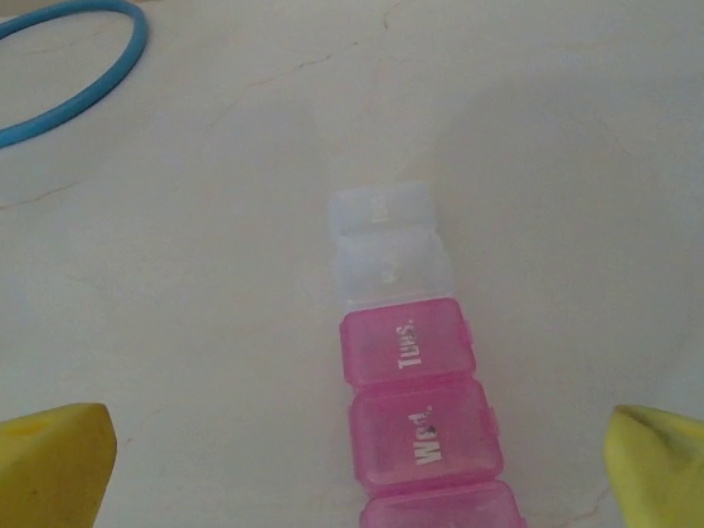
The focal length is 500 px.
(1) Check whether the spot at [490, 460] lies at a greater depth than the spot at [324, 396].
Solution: no
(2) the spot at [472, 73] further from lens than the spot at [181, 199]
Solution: yes
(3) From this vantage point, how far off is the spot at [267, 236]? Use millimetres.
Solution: about 219 millimeters
